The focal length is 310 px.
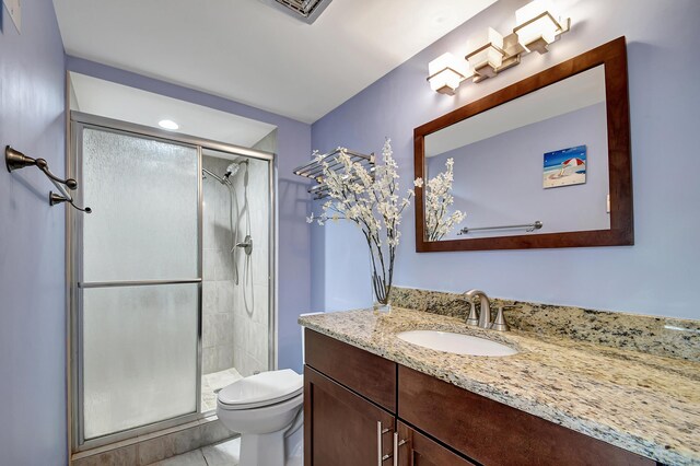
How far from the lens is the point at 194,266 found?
6.84 ft

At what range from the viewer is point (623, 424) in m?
0.50

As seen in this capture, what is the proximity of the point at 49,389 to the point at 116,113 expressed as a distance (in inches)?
71.8

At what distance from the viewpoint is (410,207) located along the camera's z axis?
164 cm

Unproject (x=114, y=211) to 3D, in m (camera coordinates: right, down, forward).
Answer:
(-1.43, -0.13, 1.86)

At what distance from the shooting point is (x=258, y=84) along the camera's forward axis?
1967 millimetres

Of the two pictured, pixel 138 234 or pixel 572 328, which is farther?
pixel 138 234

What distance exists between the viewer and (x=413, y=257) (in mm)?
1610

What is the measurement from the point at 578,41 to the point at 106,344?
2676 mm

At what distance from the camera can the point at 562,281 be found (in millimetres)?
1061

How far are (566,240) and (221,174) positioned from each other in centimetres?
295

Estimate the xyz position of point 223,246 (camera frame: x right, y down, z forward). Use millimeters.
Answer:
(-1300, 141, 3158)

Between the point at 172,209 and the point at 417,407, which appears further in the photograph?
the point at 172,209

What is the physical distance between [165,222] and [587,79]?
7.48 feet

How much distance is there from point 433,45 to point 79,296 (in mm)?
2332

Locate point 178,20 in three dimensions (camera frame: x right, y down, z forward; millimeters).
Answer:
(-790, -982, 1416)

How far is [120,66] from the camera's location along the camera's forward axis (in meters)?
1.78

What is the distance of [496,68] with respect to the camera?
49.0 inches

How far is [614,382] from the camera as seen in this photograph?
68 cm

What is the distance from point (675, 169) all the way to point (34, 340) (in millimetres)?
2057

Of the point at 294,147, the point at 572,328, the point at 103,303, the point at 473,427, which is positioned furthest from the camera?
the point at 294,147

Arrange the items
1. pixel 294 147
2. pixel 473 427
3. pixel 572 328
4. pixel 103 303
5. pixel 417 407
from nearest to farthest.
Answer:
pixel 473 427, pixel 417 407, pixel 572 328, pixel 103 303, pixel 294 147

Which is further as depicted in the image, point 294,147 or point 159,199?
point 294,147
